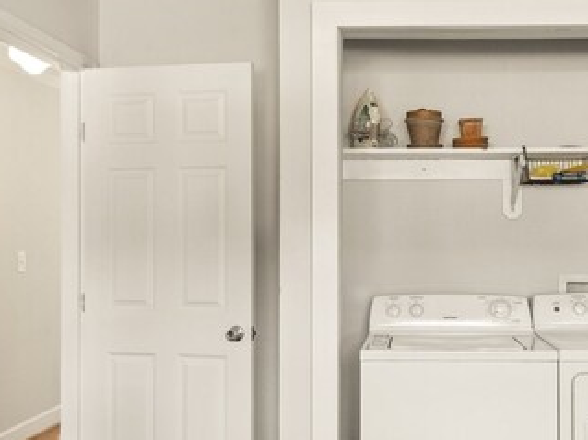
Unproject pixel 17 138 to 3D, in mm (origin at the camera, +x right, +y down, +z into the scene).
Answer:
(-1716, -500, 4332)

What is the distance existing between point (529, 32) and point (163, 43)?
1.68 metres

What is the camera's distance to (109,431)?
2.75m

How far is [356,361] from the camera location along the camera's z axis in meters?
2.68

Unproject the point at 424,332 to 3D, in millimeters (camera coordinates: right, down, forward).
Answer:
(525, 450, 2411)

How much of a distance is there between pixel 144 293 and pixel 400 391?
1.24 metres

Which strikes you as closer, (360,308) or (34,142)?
(360,308)

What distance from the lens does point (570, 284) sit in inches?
98.8

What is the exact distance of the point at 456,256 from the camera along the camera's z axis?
263 centimetres

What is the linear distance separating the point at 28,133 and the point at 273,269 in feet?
7.86

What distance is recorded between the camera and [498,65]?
8.70 feet

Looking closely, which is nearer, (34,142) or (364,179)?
(364,179)

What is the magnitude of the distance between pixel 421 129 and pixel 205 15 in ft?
3.93

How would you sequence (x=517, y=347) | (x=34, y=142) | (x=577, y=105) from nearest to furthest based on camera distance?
(x=517, y=347) < (x=577, y=105) < (x=34, y=142)

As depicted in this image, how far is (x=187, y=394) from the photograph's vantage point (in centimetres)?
266

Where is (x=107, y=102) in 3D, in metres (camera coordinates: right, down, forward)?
(-0.76, -0.49, 2.83)

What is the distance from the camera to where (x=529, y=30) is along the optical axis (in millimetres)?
2133

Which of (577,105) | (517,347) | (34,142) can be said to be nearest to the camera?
(517,347)

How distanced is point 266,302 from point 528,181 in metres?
1.27

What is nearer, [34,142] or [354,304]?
[354,304]

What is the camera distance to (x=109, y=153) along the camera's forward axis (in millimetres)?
2816

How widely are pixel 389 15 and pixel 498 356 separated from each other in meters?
1.21

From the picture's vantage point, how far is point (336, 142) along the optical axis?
216cm
